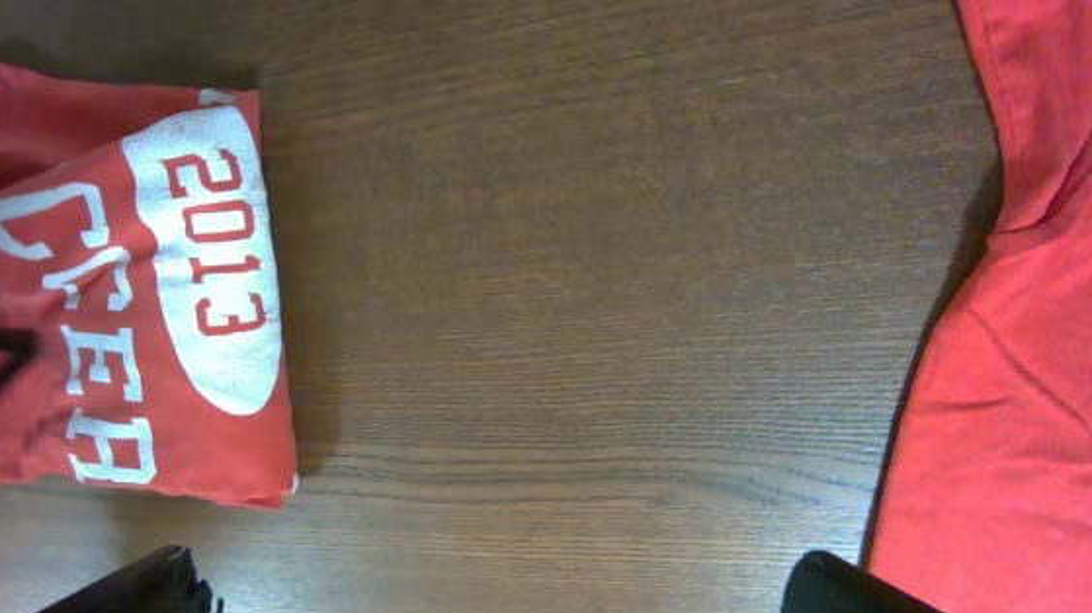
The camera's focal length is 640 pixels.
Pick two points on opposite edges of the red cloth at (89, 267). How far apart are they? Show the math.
Actual size ~ 18.8 cm
Endpoints: (72, 475), (105, 86)
Size in pixels = sqrt((105 - 72)**2 + (475 - 86)**2) = 390 px
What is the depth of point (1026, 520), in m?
0.24
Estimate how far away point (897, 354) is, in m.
0.24
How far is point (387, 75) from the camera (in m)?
0.27
